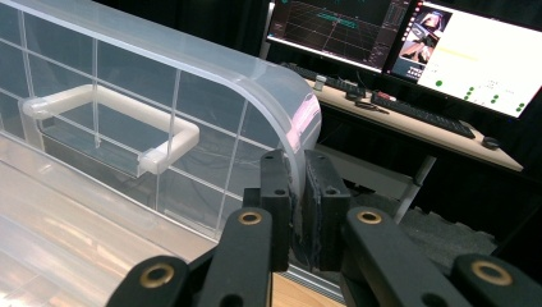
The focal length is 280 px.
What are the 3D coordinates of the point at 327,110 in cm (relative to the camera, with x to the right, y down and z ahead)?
(19.4, -14.5, 93.8)

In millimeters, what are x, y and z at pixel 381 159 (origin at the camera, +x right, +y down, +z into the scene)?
(737, 38, 1840)

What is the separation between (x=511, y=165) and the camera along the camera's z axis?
3.003 ft

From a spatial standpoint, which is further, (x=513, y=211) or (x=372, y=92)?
(x=513, y=211)

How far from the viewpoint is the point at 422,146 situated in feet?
3.018

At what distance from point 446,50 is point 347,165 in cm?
72.6

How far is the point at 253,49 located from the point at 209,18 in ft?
1.139

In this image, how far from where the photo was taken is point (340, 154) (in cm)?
160.1

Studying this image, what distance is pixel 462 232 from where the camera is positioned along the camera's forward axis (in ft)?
6.204

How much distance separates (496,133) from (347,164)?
908 millimetres

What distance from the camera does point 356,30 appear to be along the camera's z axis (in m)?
1.326

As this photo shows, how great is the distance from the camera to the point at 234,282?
0.168 feet

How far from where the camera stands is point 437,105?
1407 mm

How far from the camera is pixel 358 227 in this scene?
0.225 ft

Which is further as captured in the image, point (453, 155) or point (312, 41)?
point (312, 41)

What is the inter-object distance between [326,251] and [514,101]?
5.129ft

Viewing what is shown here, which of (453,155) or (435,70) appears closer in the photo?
(453,155)
